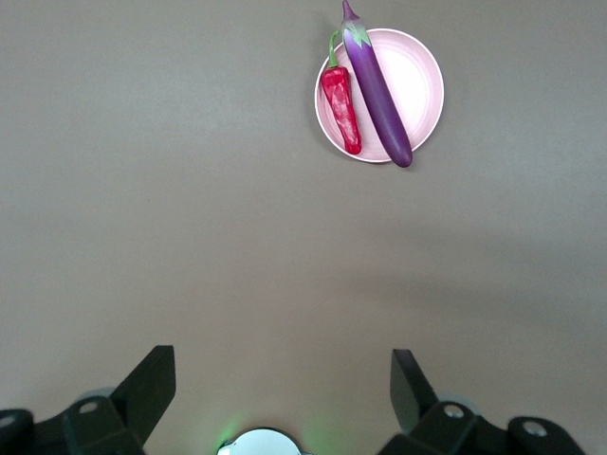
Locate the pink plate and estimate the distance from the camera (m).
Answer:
(417, 85), 0.577 m

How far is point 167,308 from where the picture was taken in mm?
677

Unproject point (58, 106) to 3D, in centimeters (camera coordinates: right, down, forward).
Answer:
(-42.0, -21.2, 61.6)

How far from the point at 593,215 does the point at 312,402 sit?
59.1cm

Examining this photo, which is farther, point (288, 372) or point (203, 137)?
point (288, 372)

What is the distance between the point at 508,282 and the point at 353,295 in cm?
27.0

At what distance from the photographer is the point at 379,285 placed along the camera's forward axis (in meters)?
0.647

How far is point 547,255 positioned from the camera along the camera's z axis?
0.622 meters

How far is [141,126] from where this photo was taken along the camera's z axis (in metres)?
0.616

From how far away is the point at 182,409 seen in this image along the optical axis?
0.716 metres

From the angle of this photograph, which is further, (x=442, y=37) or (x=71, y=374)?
(x=71, y=374)

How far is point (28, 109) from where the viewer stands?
619mm

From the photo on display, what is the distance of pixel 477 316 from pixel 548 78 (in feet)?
1.332

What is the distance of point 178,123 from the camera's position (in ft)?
2.010

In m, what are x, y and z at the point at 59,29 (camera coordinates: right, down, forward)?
(-0.402, -0.329, 0.594)

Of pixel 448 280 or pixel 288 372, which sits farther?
pixel 288 372

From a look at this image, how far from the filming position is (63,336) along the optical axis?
698mm

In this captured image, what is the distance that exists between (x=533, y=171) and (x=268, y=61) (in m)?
0.467
